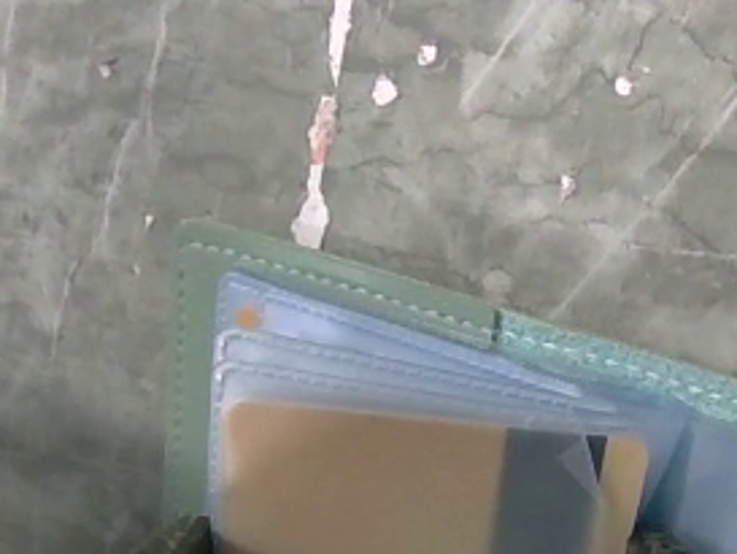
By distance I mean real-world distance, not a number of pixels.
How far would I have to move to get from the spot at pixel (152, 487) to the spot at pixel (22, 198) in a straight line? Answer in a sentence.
The distance of the spot at pixel (152, 487) from the spot at pixel (22, 198) is about 5.8 centimeters.

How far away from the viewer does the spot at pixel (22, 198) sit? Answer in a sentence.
From the viewpoint of this photo, the spot at pixel (22, 198) is 20.3 centimeters away.

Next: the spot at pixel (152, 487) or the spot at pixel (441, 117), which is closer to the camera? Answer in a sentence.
Comparing the spot at pixel (152, 487) and the spot at pixel (441, 117), the smaller distance from the camera belongs to the spot at pixel (441, 117).

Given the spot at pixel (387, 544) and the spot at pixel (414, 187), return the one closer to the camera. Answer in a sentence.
Of the spot at pixel (387, 544) and the spot at pixel (414, 187), the one in front from the camera's view is the spot at pixel (387, 544).

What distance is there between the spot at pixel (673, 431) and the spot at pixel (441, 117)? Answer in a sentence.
The distance separating the spot at pixel (673, 431) and the spot at pixel (441, 117) is roughly 5.4 centimeters.

